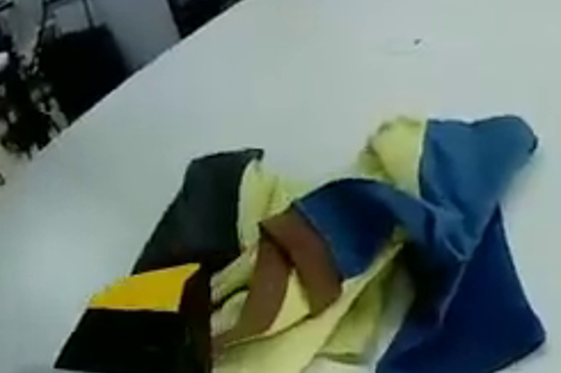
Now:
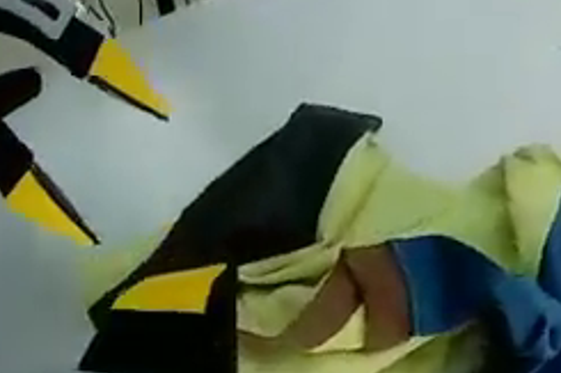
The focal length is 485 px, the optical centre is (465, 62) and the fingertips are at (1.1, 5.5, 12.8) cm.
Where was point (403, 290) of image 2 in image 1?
[318, 239]
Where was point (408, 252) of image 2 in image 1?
[312, 207]
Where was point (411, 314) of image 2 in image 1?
[333, 260]
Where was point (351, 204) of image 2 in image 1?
[259, 211]
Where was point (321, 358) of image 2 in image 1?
[278, 337]
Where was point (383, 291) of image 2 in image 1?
[304, 247]
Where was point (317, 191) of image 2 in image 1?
[228, 217]
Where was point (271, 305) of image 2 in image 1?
[224, 313]
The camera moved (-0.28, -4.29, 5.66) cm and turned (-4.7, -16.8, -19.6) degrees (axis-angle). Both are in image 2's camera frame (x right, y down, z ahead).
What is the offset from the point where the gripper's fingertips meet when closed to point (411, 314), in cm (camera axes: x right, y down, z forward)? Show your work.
In image 1: (333, 260)
Lens distortion: too large to triangulate
Depth by eye ≈ 18.2 cm
Right of the camera ≈ -2.3 cm
Down from the camera ≈ 10.5 cm
Offset = (right, down, depth) − fingertips = (-2.3, 10.5, 18.2) − (1.1, 5.5, 12.8) = (-3.4, 5.0, 5.4) cm
Between the fingers? no
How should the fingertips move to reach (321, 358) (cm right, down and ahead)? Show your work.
In image 1: (278, 337)
Lens distortion: too large to triangulate
Depth by eye ≈ 19.0 cm
Right of the camera ≈ -6.8 cm
Down from the camera ≈ 13.9 cm
Offset = (right, down, depth) − fingertips = (-6.8, 13.9, 19.0) − (1.1, 5.5, 12.8) = (-7.9, 8.4, 6.2) cm
Between the fingers? no
